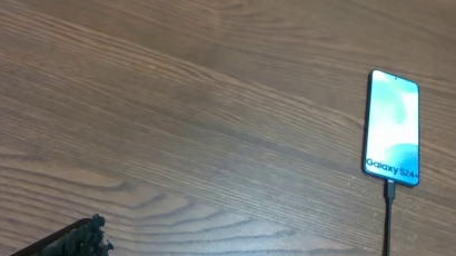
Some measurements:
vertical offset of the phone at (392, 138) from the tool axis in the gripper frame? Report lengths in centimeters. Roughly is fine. Move 16 cm down.
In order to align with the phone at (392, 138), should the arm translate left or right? Right, that's it.
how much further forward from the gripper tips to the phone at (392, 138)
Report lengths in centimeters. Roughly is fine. About 33 cm, forward only.
